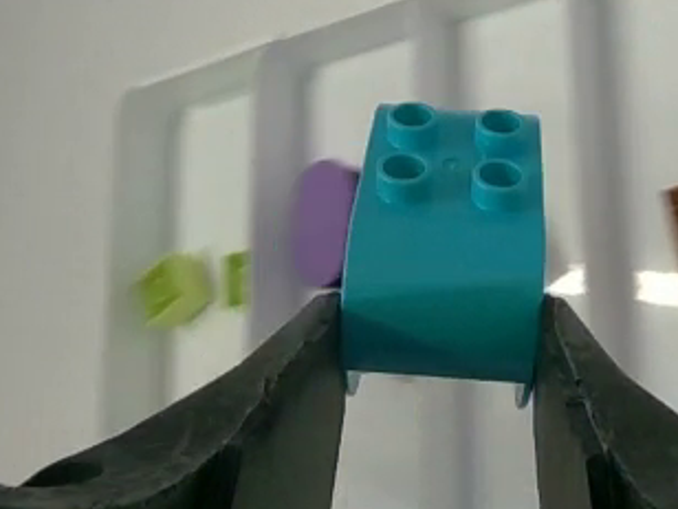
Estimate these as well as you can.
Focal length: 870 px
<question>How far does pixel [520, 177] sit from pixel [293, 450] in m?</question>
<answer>about 0.064 meters</answer>
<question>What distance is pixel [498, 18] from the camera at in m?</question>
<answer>about 0.409 meters</answer>
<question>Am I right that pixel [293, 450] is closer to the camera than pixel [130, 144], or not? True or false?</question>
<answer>true</answer>
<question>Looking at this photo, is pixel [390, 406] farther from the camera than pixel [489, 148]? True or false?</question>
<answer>true</answer>
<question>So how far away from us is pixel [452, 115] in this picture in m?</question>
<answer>about 0.163 meters</answer>
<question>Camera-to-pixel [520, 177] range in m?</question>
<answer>about 0.144 meters</answer>
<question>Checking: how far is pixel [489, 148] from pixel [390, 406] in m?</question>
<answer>about 0.283 meters</answer>
